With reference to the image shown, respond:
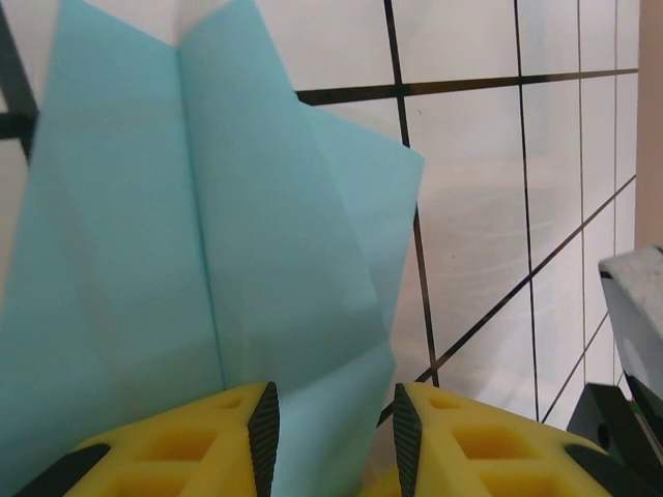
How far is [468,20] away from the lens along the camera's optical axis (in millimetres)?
157

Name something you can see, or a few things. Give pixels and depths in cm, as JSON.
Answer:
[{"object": "creased paper", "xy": [207, 228], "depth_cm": 8.6}]

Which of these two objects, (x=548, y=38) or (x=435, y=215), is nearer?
(x=435, y=215)

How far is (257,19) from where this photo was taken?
0.299 feet

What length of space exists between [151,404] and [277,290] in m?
0.036

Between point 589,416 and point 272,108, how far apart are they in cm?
12.2

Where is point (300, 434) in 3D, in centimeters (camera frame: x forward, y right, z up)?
(10.9, -0.8, -4.9)

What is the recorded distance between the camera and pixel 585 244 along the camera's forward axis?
296 mm

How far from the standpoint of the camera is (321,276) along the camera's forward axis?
11.1 centimetres

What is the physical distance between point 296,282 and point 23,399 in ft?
0.193

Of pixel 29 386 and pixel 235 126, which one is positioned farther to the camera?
pixel 235 126

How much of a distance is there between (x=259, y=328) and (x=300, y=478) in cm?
4.6

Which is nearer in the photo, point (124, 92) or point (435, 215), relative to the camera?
point (124, 92)

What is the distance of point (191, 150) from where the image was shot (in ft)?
0.271

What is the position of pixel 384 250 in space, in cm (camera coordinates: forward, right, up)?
(12.9, 1.7, 0.0)

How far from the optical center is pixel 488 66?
171 mm

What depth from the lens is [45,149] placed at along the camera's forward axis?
6.5 cm

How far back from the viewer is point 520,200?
0.204 meters
